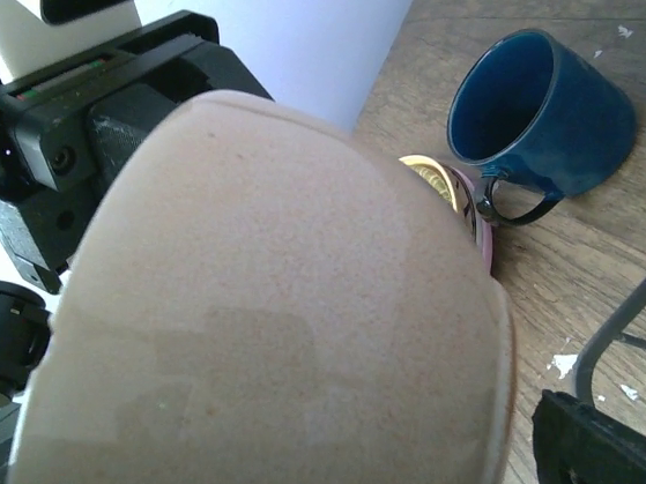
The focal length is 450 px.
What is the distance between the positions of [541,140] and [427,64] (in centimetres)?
32.9

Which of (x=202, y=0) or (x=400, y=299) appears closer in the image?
(x=400, y=299)

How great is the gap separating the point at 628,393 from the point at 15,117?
0.999 ft

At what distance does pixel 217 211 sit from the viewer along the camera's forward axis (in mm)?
62

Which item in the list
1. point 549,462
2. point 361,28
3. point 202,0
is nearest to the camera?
point 549,462

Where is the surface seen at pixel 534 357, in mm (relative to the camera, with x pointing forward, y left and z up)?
(306, -145, -79)

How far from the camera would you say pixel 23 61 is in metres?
0.125

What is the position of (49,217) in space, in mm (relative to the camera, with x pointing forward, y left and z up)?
(128, 78, 7)

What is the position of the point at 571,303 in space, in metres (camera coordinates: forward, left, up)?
(0.293, -0.164, -0.040)

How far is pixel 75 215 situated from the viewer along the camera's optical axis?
0.136 metres

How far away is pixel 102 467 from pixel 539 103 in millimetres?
356

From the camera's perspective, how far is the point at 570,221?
312mm

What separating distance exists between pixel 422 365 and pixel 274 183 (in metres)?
0.033

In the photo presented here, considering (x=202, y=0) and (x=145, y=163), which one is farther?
(x=202, y=0)

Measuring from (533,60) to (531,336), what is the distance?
18.8 cm

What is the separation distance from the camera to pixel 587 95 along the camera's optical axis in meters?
0.261

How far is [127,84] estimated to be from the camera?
127mm

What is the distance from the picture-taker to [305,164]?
0.069 m

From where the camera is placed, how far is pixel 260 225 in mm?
62

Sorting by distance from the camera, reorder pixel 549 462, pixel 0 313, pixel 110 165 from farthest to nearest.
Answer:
pixel 0 313 > pixel 110 165 > pixel 549 462

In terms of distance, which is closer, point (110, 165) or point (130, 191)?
point (130, 191)

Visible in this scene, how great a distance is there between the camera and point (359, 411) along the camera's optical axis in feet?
0.190

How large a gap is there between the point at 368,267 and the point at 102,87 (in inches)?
3.96
